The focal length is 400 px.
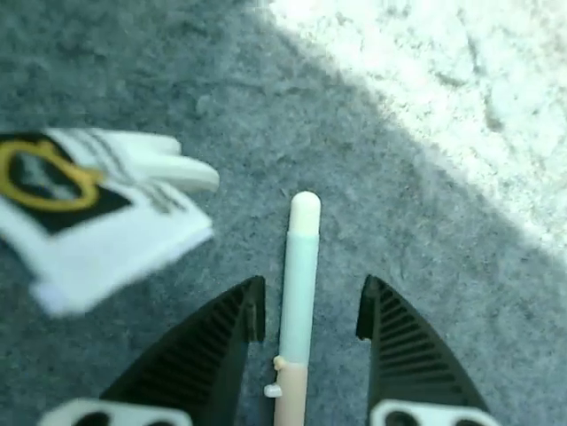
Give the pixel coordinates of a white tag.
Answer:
(98, 209)

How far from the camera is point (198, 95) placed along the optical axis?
5.70 inches

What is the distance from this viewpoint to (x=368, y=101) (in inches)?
5.73

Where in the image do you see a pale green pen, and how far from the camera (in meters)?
(300, 267), 0.150 meters

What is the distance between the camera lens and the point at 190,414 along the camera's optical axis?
0.077m

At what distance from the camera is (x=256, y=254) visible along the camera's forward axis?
0.502 ft

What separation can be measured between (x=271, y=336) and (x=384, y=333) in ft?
0.222

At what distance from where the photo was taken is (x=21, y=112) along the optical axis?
145 millimetres

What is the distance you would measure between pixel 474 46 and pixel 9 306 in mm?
201

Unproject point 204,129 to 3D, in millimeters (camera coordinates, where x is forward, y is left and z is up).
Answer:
(147, 33, 31)

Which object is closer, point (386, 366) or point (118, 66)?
point (386, 366)

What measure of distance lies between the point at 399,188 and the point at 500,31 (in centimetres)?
6.6

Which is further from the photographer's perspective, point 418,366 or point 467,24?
point 467,24

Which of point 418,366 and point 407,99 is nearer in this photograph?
point 418,366

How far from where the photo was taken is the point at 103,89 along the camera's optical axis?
14.4 centimetres

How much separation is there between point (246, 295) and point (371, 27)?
0.336ft

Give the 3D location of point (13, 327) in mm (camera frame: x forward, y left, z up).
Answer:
(157, 110, -45)

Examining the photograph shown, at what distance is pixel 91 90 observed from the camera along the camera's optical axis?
0.144 metres

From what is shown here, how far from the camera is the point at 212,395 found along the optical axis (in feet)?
0.268
